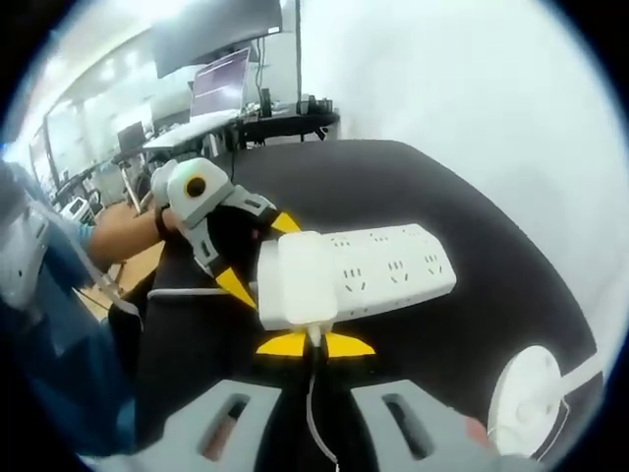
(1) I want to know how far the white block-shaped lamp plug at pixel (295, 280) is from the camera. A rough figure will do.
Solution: Approx. 121 mm
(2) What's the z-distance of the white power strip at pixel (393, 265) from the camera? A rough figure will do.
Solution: Approx. 192 mm
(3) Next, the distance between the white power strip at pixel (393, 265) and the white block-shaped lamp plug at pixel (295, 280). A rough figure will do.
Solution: Approx. 113 mm
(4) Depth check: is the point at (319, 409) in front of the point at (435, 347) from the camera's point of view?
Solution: Yep
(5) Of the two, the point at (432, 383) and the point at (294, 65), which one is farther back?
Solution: The point at (294, 65)
